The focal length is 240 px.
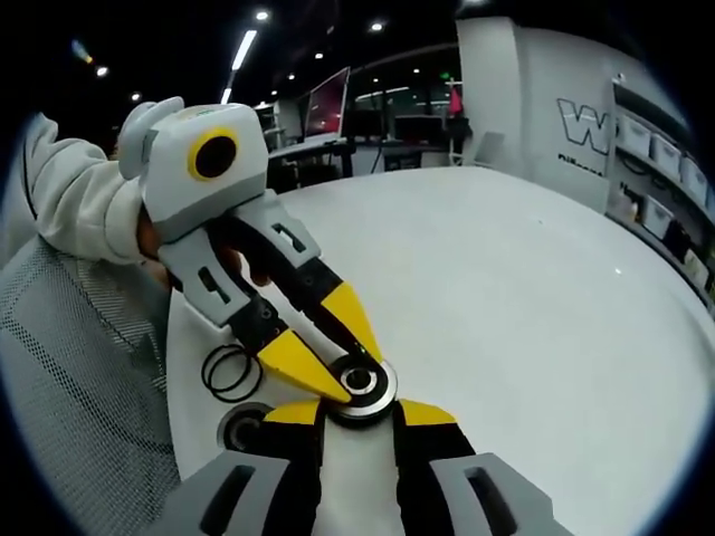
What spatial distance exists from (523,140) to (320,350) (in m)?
2.46

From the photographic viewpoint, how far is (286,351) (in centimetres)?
10.3

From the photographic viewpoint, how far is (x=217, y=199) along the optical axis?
0.10m

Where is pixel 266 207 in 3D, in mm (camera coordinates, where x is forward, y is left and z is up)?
(128, 56, 47)

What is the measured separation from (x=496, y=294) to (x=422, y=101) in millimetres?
3642

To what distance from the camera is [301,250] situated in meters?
0.13

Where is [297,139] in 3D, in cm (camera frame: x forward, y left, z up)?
(395.8, 125.9, 292.7)

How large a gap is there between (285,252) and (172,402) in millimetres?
142

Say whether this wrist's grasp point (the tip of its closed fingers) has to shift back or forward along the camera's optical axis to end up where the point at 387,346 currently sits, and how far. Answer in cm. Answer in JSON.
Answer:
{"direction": "forward", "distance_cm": 3.6}

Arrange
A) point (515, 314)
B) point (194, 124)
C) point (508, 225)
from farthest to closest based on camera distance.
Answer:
point (508, 225) → point (515, 314) → point (194, 124)

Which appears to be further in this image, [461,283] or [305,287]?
[461,283]

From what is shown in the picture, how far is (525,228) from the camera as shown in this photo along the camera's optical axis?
1.078ft

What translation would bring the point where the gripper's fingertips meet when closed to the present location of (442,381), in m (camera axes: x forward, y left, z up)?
(0.010, -0.048, 0.001)

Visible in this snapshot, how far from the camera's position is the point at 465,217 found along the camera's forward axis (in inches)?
14.12

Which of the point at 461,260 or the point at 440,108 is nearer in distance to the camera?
the point at 461,260

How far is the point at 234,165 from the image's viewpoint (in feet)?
0.29

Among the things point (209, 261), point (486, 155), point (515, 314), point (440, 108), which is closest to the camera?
point (209, 261)

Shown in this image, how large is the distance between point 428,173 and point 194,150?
739 mm

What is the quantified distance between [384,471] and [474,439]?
0.172 feet

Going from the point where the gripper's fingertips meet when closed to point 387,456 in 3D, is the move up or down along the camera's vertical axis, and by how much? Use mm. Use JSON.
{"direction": "down", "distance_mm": 28}

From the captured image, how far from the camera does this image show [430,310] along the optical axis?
0.19 metres

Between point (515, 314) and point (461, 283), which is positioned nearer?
point (515, 314)

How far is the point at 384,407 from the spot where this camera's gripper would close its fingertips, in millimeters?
17

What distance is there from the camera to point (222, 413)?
0.385 ft

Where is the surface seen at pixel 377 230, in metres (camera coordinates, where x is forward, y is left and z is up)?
(0.317, -0.022, 0.075)

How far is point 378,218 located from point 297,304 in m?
0.25

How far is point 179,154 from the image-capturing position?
0.212 feet
